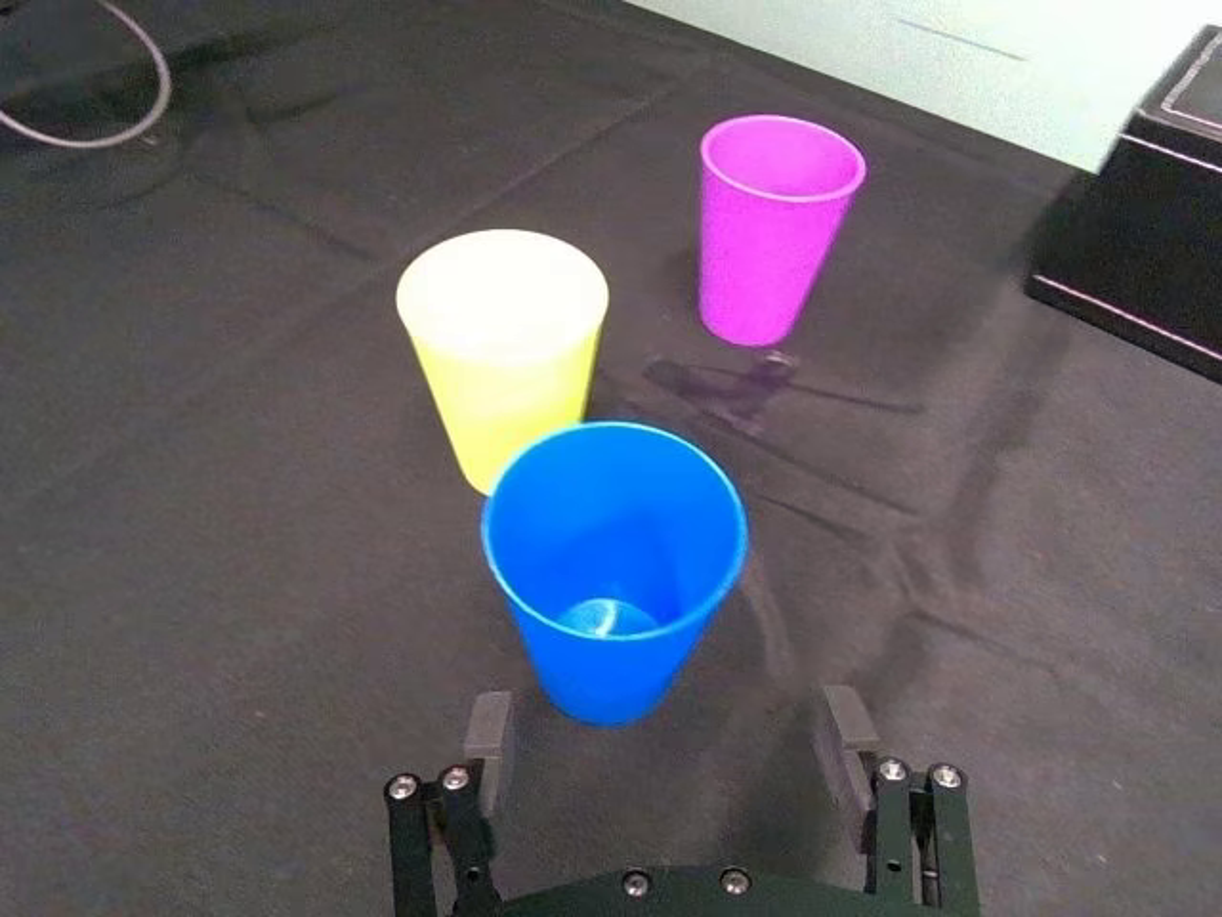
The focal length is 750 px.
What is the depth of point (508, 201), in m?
0.409
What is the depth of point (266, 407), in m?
0.308
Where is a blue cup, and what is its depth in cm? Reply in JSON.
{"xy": [613, 566], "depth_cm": 24.5}
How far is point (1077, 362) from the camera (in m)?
0.353
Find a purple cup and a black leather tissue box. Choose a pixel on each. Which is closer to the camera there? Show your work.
Purple cup: at (774, 224), depth ≈ 28.6 cm
Black leather tissue box: at (1146, 230), depth ≈ 32.8 cm
Comparison: 28.6 < 32.8
Closer: purple cup
